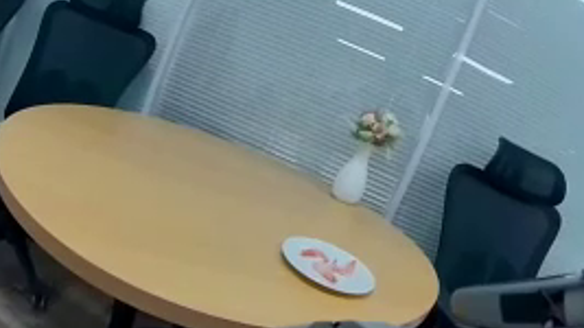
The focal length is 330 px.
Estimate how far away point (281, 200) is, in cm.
75.4
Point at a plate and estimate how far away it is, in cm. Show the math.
Location: (318, 261)
Opposite edges: (283, 243), (373, 288)
Span in the image = √((373 - 283)² + (288 - 243)²) = 101 px
True span ≈ 15.3 cm
Distance from the camera = focal length · true span / span in the image = 330 · 15.3 / 101 = 50.0 cm
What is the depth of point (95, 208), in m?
0.364
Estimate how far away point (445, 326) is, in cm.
67.9
